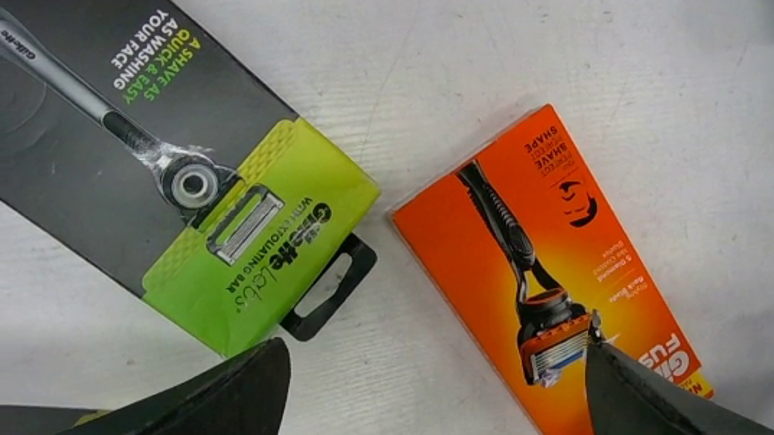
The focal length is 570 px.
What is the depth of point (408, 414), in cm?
31.7
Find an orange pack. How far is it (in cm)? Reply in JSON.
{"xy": [516, 235], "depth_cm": 29.1}
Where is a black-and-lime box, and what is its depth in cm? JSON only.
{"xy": [149, 153], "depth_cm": 21.6}
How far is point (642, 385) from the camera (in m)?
0.110
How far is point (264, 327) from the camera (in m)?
0.237
